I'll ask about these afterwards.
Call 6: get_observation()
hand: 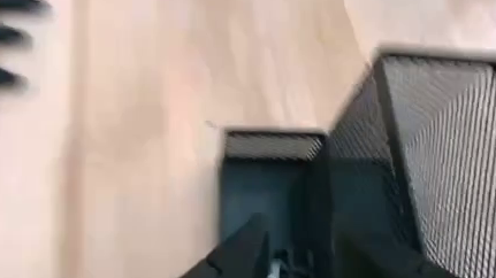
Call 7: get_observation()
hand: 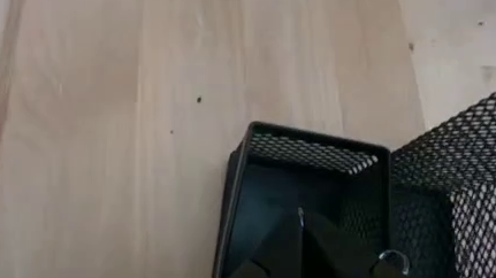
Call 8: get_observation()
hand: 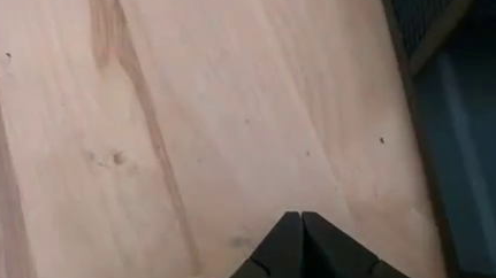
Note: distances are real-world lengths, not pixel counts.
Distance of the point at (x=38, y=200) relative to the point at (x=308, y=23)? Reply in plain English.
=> Going straight from the point at (x=308, y=23) to the point at (x=38, y=200) covers 9.8 cm.
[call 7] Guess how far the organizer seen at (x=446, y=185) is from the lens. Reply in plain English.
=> The z-distance from the camera to the organizer seen at (x=446, y=185) is 15.5 cm.
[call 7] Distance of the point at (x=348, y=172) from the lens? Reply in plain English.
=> The z-distance from the camera to the point at (x=348, y=172) is 15.7 cm.
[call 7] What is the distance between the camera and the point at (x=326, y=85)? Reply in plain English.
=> The point at (x=326, y=85) lies at roughly 17.9 cm from the camera.
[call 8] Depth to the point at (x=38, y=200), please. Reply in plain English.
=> The scene depth at the point at (x=38, y=200) is 10.8 cm.
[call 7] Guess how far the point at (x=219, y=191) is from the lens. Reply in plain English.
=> The distance from the camera to the point at (x=219, y=191) is 14.9 cm.
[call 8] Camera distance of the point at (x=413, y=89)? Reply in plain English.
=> The estimated depth of the point at (x=413, y=89) from the camera is 11.6 cm.
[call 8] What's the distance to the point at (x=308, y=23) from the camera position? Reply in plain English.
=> The range from the camera to the point at (x=308, y=23) is 12.2 cm.
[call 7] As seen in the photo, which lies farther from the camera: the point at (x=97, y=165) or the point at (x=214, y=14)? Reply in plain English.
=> Of the point at (x=97, y=165) and the point at (x=214, y=14), the more distant from the viewpoint is the point at (x=214, y=14).
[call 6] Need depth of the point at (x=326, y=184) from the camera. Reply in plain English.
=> Looking through the camera, the point at (x=326, y=184) is about 17.5 cm away.
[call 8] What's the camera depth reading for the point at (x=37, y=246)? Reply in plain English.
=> The estimated depth of the point at (x=37, y=246) from the camera is 10.4 cm.
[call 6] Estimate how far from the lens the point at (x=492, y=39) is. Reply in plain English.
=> From the lens, the point at (x=492, y=39) is about 29.7 cm away.
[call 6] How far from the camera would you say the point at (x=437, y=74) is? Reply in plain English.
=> The distance from the camera to the point at (x=437, y=74) is 13.9 cm.
